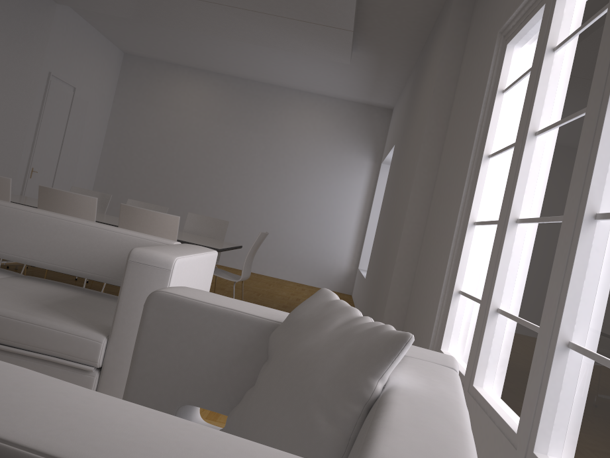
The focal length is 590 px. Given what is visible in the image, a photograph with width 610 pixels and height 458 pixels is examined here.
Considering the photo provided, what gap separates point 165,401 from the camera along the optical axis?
1.45 m

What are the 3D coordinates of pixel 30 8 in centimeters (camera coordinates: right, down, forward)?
(-354, -285, 751)

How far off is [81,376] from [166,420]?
1717mm

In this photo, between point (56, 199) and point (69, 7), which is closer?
point (56, 199)

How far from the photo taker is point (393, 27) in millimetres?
6668

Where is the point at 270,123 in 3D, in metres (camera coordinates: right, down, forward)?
(-0.64, -1.96, 10.90)

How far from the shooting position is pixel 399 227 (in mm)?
5318

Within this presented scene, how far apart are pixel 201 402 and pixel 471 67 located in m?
3.78

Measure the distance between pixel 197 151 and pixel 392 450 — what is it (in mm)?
10637

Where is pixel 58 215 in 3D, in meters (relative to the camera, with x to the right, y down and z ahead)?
(-1.21, -0.07, 2.87)

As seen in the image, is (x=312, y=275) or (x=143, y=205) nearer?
(x=143, y=205)

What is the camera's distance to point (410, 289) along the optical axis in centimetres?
504

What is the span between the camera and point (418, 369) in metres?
1.18

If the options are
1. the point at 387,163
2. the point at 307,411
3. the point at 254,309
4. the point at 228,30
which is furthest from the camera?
the point at 387,163

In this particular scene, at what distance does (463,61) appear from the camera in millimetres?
4886

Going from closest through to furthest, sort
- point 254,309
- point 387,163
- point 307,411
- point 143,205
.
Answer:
point 307,411
point 254,309
point 143,205
point 387,163

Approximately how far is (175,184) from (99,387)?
29.8 feet

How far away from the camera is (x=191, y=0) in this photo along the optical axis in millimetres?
6758

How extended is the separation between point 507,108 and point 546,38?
25.2 inches

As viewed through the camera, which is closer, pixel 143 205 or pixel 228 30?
pixel 143 205

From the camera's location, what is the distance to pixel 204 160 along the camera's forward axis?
11.0m

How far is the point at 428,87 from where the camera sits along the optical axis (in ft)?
18.1

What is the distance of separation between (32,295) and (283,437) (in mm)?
1844
